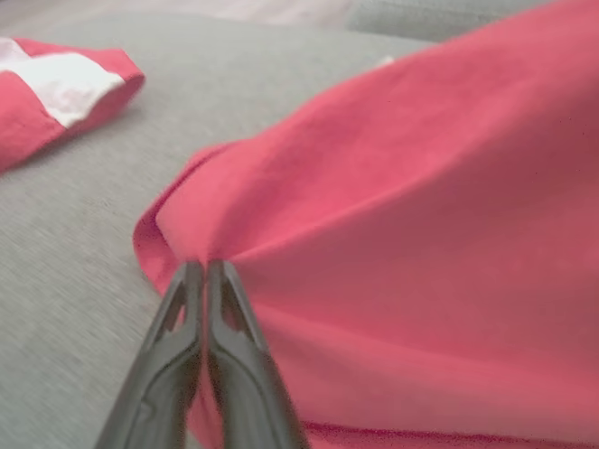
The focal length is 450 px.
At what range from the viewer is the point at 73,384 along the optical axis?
13.1cm

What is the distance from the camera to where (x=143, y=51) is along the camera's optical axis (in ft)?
1.083

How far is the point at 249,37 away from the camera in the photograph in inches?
13.45

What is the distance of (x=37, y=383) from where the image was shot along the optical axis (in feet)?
0.431

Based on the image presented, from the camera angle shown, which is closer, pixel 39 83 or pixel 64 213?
pixel 64 213

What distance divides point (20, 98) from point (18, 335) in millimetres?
140

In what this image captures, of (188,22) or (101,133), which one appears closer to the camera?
(101,133)

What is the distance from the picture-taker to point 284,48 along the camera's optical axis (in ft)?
1.042

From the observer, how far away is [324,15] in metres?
1.365

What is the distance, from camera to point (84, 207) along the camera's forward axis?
0.190 metres

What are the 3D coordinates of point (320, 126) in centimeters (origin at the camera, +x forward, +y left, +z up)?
(11.6, -0.5, 2.4)

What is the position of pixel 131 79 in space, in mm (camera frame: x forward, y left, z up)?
(237, 93, 81)

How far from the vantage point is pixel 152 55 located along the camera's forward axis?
0.318 meters

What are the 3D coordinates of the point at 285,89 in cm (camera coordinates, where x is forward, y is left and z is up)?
(26.3, 0.8, 7.7)

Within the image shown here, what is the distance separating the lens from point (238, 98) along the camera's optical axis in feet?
0.846

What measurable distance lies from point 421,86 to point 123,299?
116 millimetres

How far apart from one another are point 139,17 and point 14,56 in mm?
148

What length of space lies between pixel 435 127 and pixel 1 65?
1.040 ft

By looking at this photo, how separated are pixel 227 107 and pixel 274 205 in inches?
5.97

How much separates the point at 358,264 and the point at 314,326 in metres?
0.019

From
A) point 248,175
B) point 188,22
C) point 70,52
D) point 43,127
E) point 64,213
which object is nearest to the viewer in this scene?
point 248,175

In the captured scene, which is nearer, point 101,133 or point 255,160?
point 255,160

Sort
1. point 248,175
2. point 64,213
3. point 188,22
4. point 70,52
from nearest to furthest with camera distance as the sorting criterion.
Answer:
point 248,175, point 64,213, point 70,52, point 188,22
